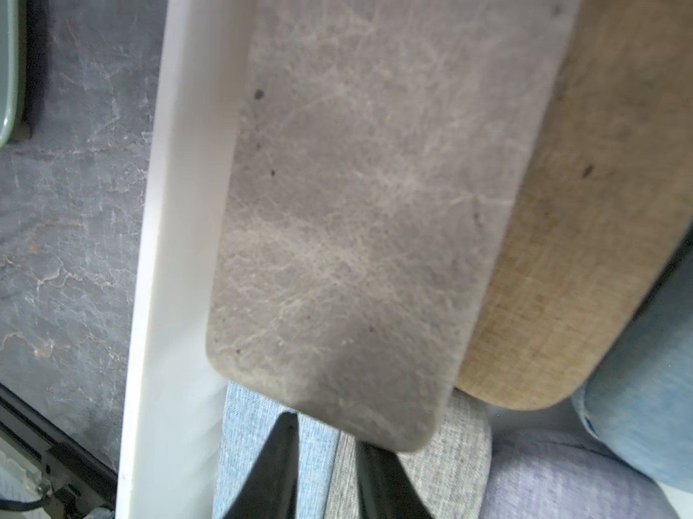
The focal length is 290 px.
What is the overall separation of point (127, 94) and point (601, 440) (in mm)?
282

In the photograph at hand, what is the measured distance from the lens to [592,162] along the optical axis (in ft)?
0.274

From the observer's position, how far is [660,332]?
0.092 m

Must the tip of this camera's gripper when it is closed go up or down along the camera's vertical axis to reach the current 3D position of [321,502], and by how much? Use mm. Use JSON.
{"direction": "down", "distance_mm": 53}

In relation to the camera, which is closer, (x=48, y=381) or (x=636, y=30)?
(x=636, y=30)

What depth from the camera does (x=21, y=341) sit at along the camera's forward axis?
0.821 ft

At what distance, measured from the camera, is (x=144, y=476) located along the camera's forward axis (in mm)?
122

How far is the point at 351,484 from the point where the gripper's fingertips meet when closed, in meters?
0.051

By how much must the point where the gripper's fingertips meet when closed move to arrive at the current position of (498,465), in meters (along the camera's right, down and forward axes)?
(0.064, 0.023, 0.021)

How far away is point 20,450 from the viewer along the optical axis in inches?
10.65

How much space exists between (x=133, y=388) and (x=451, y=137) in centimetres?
13.5

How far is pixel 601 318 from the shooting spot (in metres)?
0.092

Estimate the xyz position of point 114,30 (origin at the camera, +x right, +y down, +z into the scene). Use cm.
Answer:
(-14.4, -13.3, 17.0)

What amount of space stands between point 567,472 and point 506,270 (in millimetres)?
74

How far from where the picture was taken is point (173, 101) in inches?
3.45

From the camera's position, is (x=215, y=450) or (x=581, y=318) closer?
(x=581, y=318)

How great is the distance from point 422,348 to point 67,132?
0.890 ft

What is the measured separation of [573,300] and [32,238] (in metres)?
0.354

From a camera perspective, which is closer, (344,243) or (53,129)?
(344,243)

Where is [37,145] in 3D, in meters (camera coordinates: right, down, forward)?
(-0.236, -0.081, 0.205)

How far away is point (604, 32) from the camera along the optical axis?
78 mm

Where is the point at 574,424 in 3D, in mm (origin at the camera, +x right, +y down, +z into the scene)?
(86, 58, 117)

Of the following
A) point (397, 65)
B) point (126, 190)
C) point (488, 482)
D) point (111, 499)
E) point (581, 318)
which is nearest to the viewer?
point (397, 65)

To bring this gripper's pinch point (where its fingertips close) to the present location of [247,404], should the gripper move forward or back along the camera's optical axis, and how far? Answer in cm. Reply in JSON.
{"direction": "forward", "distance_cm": 4.3}

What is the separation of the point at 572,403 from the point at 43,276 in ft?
1.171

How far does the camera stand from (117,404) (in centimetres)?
22.2

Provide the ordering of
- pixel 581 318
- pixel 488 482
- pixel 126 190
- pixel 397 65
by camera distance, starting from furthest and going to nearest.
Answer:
pixel 126 190, pixel 488 482, pixel 581 318, pixel 397 65
